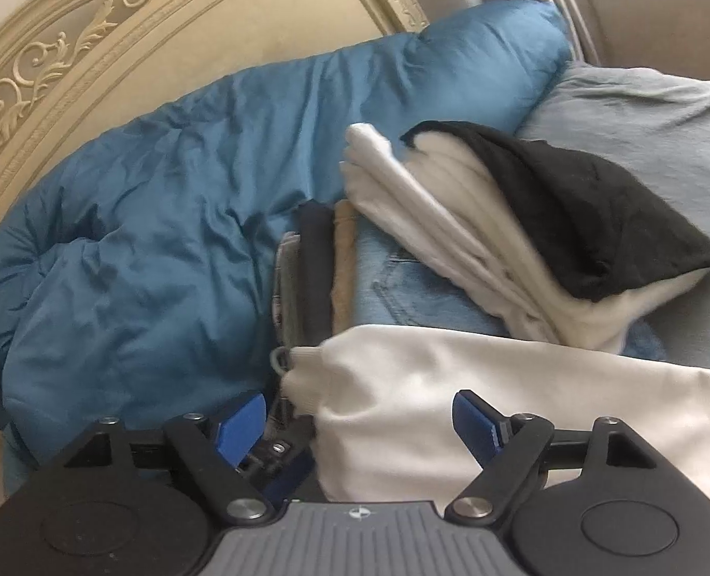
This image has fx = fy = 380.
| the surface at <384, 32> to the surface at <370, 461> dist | 1.053 meters |
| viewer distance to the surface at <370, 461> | 0.211 meters |
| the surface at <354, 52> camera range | 0.646 meters |
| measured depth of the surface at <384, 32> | 0.891 meters |
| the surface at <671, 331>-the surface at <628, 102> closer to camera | the surface at <671, 331> |
